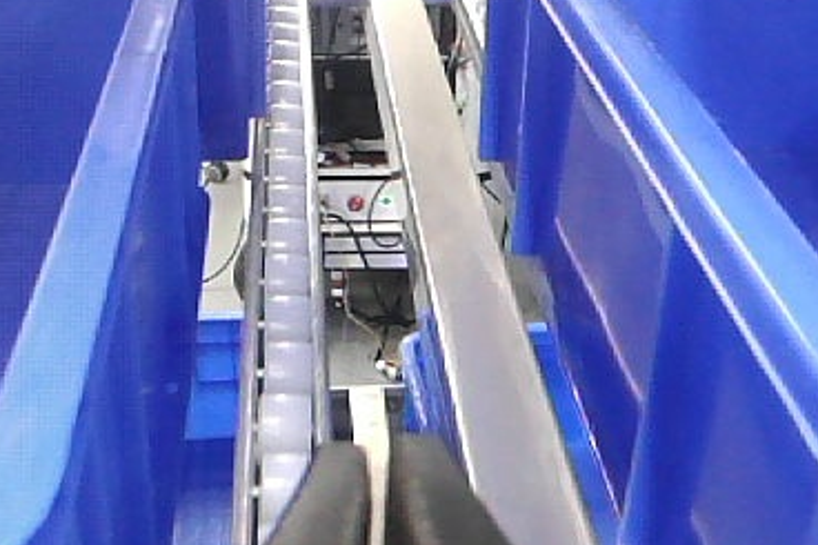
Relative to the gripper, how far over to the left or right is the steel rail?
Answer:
Looks like 3.2 centimetres to the right.
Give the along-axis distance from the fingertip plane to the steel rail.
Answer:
Estimated 34.4 centimetres.
